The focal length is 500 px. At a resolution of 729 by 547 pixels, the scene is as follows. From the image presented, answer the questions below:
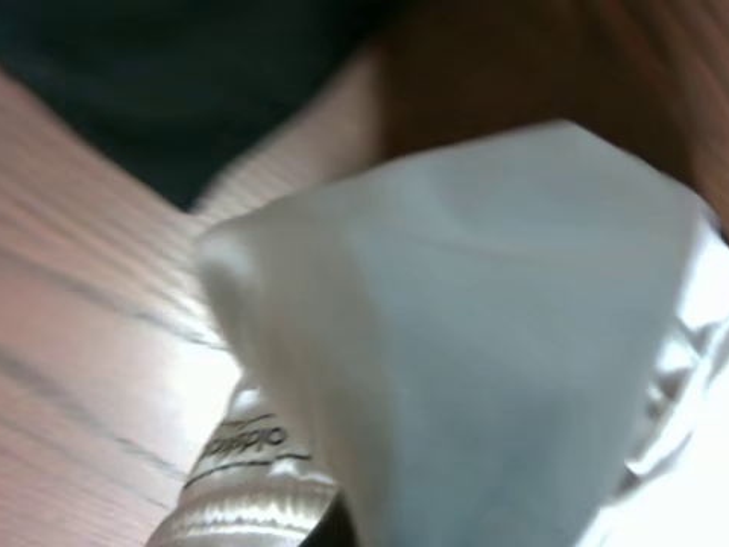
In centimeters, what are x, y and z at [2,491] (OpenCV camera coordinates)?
(-15.8, 9.6, 23.0)

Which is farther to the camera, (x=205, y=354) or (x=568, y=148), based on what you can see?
(x=205, y=354)

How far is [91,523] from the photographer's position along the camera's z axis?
23.7 cm

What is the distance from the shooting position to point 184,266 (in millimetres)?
198

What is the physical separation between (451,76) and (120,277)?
14.7cm

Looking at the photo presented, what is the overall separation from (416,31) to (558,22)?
52mm

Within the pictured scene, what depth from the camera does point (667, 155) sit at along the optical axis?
188mm

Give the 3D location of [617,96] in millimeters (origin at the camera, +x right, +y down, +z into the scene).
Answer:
(97, -68, 181)

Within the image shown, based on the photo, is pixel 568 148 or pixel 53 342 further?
pixel 53 342

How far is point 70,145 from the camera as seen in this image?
0.18m

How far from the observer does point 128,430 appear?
0.22 m

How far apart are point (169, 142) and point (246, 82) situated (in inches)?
1.31

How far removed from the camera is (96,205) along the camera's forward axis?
0.625 ft

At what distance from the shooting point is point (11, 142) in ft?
0.60

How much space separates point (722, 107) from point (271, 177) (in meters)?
0.18

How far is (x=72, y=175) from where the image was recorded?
0.614 ft

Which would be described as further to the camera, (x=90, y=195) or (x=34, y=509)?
(x=34, y=509)
